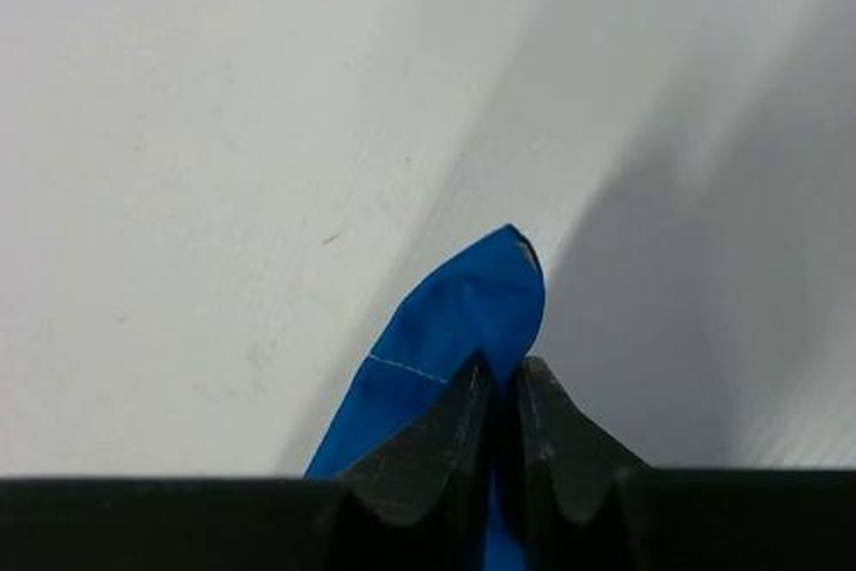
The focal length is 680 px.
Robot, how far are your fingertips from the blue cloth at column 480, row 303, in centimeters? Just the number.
1.7
